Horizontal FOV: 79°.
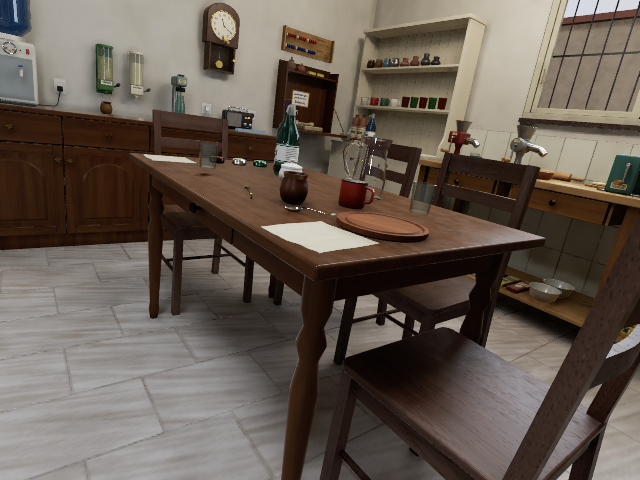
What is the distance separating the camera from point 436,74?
3.416 meters

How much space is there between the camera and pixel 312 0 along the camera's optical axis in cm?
354.8

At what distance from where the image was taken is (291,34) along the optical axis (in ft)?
11.416

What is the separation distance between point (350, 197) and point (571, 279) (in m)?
2.300

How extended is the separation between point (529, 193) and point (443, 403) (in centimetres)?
96.7

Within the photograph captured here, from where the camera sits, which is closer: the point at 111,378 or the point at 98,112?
the point at 111,378

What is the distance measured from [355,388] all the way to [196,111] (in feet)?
9.663

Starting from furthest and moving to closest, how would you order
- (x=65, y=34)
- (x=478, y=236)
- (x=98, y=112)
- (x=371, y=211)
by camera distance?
(x=98, y=112)
(x=65, y=34)
(x=371, y=211)
(x=478, y=236)

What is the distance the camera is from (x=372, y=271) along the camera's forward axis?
714 millimetres

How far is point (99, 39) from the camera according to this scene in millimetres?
2710

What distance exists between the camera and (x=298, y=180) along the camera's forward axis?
1061mm

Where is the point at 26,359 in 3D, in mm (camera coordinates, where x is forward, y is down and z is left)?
(1451, 447, 1097)

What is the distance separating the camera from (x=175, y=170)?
1381 mm

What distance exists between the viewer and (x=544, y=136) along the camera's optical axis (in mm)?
2770

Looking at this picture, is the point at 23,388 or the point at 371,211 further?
the point at 23,388

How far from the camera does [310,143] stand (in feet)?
13.135

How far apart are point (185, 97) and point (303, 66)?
3.650ft

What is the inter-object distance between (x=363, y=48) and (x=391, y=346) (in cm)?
358.6

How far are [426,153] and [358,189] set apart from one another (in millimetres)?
2650

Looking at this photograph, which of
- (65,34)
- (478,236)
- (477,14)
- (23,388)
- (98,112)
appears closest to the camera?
(478,236)

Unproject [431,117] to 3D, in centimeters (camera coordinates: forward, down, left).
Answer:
(348.4, -109.9, -100.1)

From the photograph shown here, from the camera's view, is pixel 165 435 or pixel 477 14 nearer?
pixel 165 435

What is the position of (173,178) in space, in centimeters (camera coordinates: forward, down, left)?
(122.1, -19.3, 46.1)
